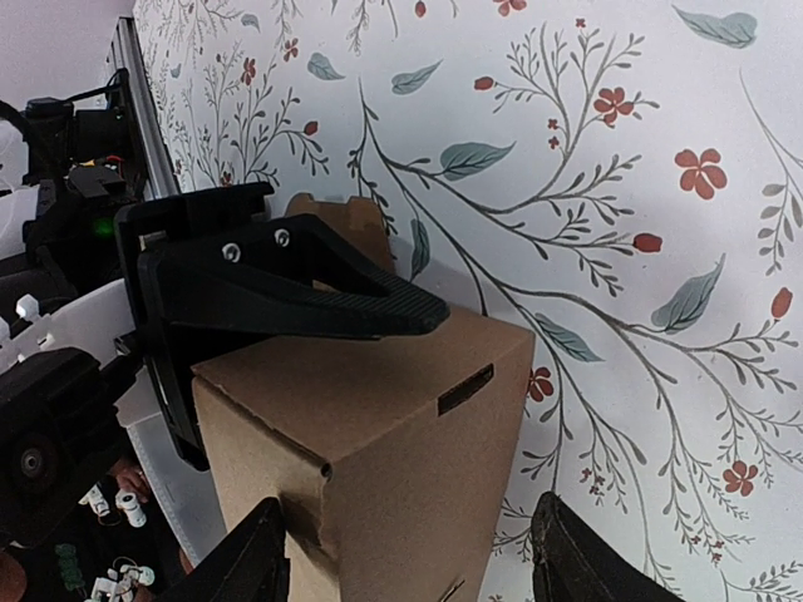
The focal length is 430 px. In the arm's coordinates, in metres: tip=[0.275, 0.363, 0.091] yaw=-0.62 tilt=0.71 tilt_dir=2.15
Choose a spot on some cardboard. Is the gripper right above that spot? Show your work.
Cardboard: pixel (380, 442)
Where the gripper would land: (540, 401)
Error right in the picture: about -0.006 m
Error up in the picture: about 0.022 m (measured parallel to the ground, though from here the point appears below the landing spot)
Picture right, in the arm's axes = (cos(yaw), sin(yaw)) = (cos(-0.62), sin(-0.62)) = (0.814, -0.581)
Picture up, in the arm's axes = (-sin(yaw), cos(yaw)) = (0.581, 0.814)
Move = error right * picture right + error up * picture up = -0.006 * (0.814, -0.581) + 0.022 * (0.581, 0.814) = (0.008, 0.021) m
Target = tip + move = (0.275, 0.363) + (0.008, 0.021) = (0.283, 0.384) m
Distance to move = sqrt(0.008^2 + 0.021^2) = 0.022 m
Lined up (within 0.02 m)? 0.022 >= 0.02, so no
